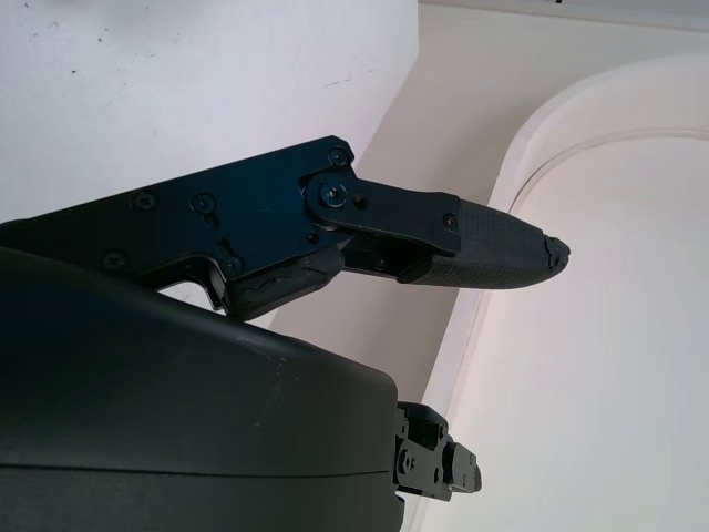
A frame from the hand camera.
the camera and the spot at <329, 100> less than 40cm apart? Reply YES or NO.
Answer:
NO
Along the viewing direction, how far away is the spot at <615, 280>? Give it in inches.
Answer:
Approx. 28.9in
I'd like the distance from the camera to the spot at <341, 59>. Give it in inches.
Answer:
Approx. 27.2in
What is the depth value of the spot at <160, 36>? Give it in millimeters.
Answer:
Approx. 374mm
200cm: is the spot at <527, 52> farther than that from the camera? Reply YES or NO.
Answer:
NO
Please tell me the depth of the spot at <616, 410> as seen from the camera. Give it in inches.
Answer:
Approx. 25.5in
